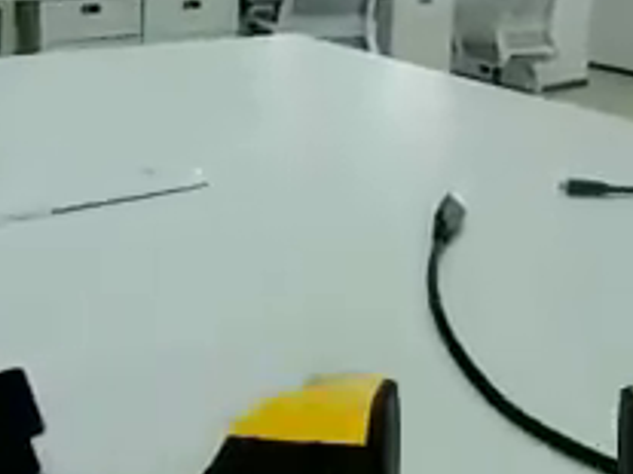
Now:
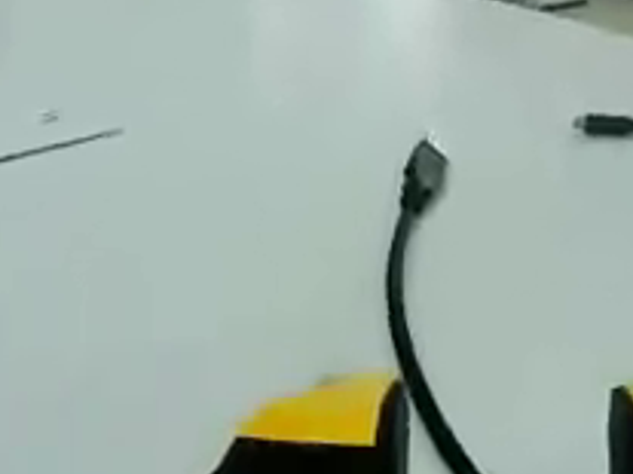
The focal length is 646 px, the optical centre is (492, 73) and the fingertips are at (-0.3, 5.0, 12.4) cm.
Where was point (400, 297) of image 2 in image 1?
[440, 305]
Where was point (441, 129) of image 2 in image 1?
[461, 187]
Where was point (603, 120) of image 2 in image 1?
[582, 184]
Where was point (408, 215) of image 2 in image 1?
[439, 247]
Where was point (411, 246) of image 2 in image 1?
[441, 270]
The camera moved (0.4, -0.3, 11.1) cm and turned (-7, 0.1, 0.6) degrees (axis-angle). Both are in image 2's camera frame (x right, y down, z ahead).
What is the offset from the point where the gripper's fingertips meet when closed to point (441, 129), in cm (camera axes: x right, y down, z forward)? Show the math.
In image 1: (461, 187)
Lens distortion: too large to triangulate
Depth ≈ 35.4 cm
Right of the camera = (x − centre x) × depth / focal length = (441 − 492) × 35.4 / 646 = -2.8 cm
Down from the camera = (y − centre y) × depth / focal length = (129 − 73) × 35.4 / 646 = 3.1 cm
Offset = (right, down, depth) − fingertips = (-2.8, 3.1, 35.4) − (-0.3, 5.0, 12.4) = (-2.5, -1.9, 23.0) cm
Between the fingers? no
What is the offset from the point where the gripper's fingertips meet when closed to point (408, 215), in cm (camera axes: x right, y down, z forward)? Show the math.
In image 1: (439, 247)
Lens distortion: too large to triangulate
Depth ≈ 25.1 cm
Right of the camera ≈ -3.3 cm
Down from the camera ≈ 5.7 cm
Offset = (right, down, depth) − fingertips = (-3.3, 5.7, 25.1) − (-0.3, 5.0, 12.4) = (-3.0, 0.7, 12.7) cm
Between the fingers? no
